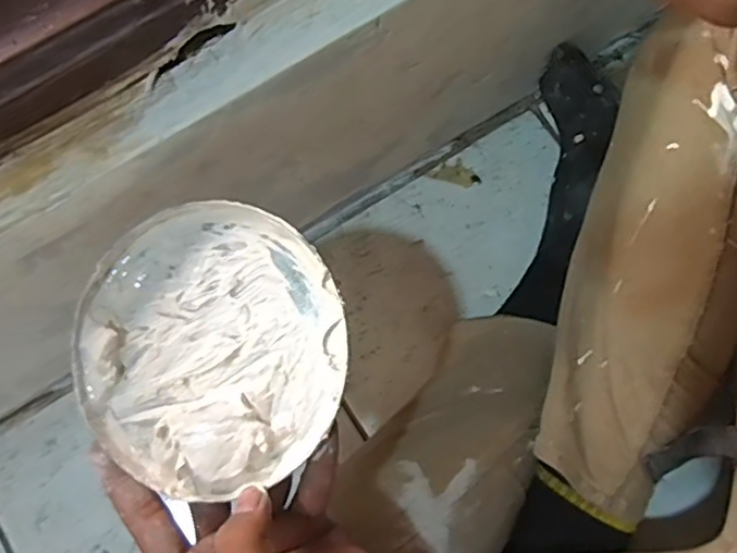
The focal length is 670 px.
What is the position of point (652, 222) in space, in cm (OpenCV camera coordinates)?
(18.7, -3.6, 44.3)

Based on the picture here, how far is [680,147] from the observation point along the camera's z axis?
424mm

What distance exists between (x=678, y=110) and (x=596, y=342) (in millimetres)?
169

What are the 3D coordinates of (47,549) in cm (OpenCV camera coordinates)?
(-28.4, 24.1, 59.3)

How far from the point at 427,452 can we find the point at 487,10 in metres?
0.308

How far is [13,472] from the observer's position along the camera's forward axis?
1.991ft

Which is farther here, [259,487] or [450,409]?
[450,409]

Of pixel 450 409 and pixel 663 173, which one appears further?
pixel 450 409

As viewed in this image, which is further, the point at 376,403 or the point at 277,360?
the point at 376,403

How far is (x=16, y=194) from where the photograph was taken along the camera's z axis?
1.106 feet

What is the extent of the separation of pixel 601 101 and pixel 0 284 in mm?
460

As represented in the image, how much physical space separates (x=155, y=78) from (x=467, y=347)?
12.42 inches

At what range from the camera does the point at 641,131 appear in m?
0.448

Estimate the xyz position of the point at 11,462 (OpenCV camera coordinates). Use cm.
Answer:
(-32.3, 16.8, 60.8)

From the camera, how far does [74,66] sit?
31.6 cm

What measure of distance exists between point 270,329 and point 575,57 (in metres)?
0.382

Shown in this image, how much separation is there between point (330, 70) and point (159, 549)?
270 mm

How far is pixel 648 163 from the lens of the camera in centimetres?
44.2

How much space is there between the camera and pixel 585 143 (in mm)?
563

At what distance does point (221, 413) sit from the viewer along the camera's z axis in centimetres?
34.5

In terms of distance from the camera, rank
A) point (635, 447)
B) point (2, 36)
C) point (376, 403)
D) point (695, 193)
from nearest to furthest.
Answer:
point (2, 36) < point (695, 193) < point (635, 447) < point (376, 403)

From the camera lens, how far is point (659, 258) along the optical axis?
1.461 ft

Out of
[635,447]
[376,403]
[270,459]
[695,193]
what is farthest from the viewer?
[376,403]
